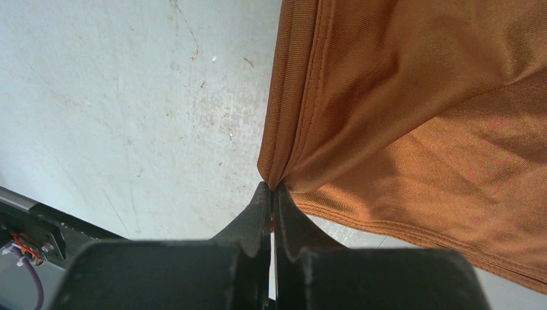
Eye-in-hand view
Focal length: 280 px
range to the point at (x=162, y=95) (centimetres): 19.7
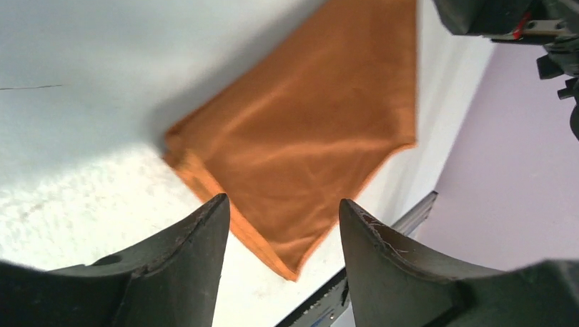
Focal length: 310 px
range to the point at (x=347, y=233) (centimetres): 12.7
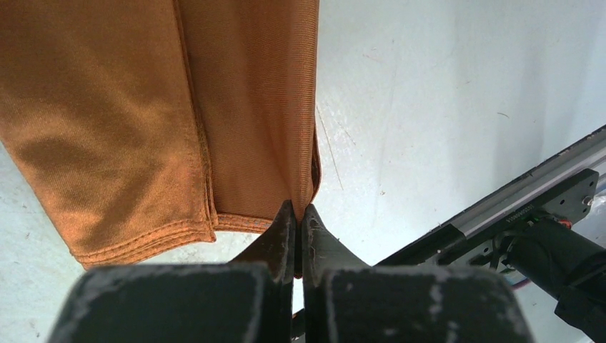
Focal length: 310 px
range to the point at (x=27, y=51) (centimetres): 12.6
